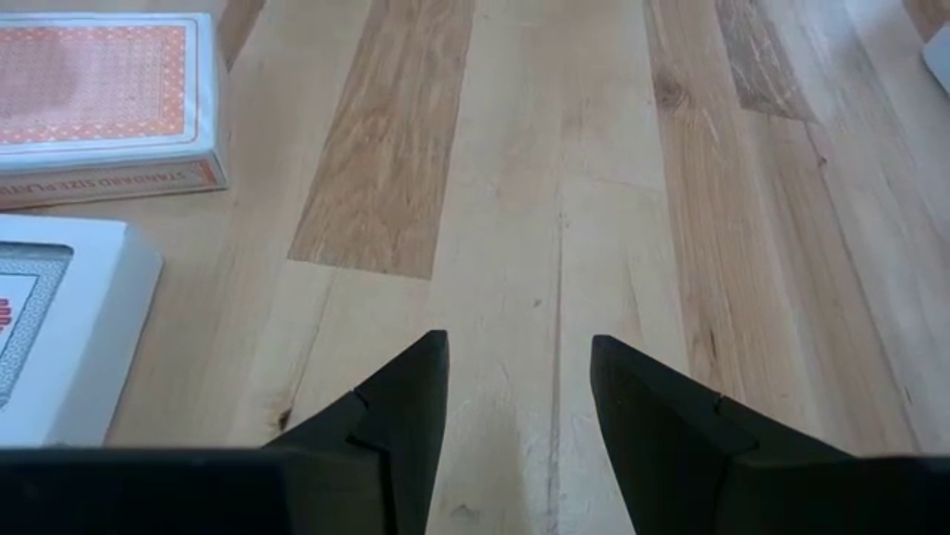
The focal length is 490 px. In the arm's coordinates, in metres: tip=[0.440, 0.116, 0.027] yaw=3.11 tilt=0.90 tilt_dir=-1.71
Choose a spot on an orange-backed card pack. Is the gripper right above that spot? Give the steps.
Orange-backed card pack: at (113, 125)
Going straight down, the gripper lands at: (492, 400)
Gap right in the image ≈ -0.119 m
Gap up in the image ≈ 0.072 m
Image right, in the arm's axes = (cos(yaw), sin(yaw)) = (cos(3.11), sin(3.11)) = (-1.000, 0.032)
Image up, in the arm's axes = (-sin(yaw), cos(yaw)) = (-0.032, -1.000)
Move = gap right × image right + gap up × image up = -0.119 × (-1.000, 0.032) + 0.072 × (-0.032, -1.000) = (0.117, -0.076) m
Goal = tip + move = (0.440, 0.116) + (0.117, -0.076) = (0.557, 0.040) m
Distance to move = √(0.117² + (-0.076)²) = 0.140 m
Lined up (within 0.02 m)? 0.140 ≥ 0.02, so no
